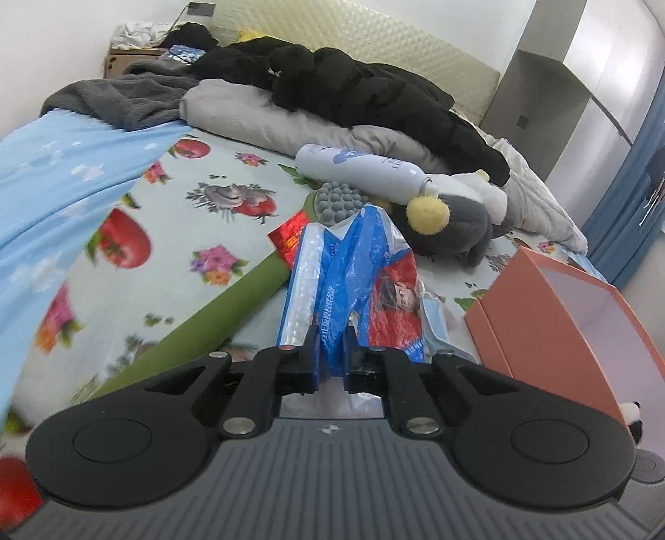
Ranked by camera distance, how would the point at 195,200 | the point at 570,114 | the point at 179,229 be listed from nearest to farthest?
the point at 179,229
the point at 195,200
the point at 570,114

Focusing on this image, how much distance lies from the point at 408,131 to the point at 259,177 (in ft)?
1.08

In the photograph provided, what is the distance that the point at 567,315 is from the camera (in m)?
0.23

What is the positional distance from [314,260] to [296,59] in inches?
22.56

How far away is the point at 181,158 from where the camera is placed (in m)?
0.42

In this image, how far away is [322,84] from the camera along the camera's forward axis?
22.77 inches

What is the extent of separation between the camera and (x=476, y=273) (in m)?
0.47

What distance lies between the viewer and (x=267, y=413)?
0.206ft

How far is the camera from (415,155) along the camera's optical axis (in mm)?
591

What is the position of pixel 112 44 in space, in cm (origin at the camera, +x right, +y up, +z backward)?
(-118.6, 117.9, -103.8)

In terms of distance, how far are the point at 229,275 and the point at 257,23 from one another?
1785 millimetres

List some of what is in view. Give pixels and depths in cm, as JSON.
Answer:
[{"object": "white bottle", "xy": [361, 165], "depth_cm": 42.1}, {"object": "grey knobbly massager", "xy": [339, 202], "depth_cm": 40.2}, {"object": "yellow pom-pom", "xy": [427, 214], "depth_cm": 37.1}, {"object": "fruit-print sheet", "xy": [199, 216], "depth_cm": 35.2}, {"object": "green roll", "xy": [216, 320], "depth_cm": 23.2}]

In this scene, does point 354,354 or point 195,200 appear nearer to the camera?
point 354,354

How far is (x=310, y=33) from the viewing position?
1.44 meters

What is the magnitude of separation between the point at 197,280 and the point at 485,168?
579 millimetres

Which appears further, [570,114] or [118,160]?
[570,114]

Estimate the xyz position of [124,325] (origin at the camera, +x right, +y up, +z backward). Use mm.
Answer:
(-172, -52, -212)

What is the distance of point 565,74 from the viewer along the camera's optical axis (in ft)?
4.05
